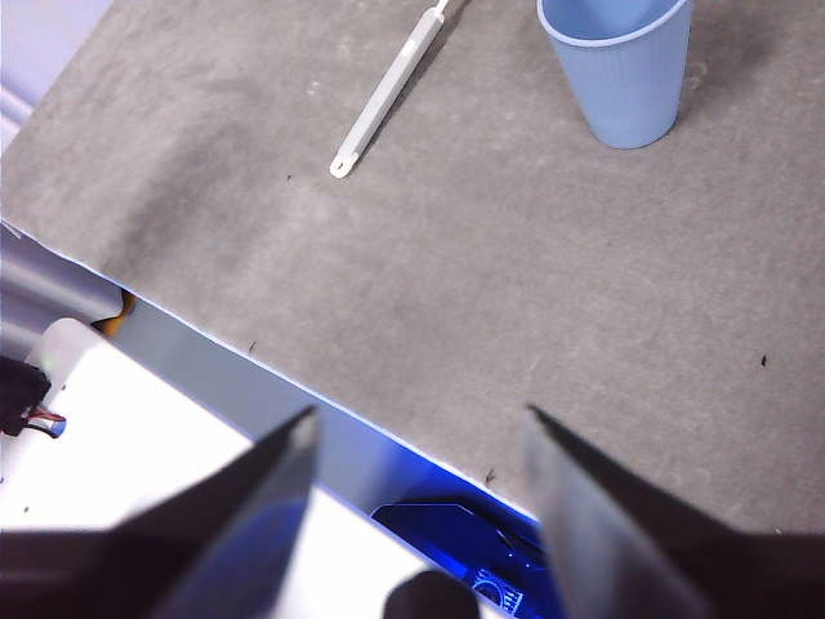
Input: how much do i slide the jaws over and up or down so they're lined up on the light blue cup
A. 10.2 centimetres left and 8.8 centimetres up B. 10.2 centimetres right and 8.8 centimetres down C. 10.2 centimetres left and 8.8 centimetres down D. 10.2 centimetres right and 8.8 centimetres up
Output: D
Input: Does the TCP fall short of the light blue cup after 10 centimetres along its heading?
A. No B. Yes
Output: B
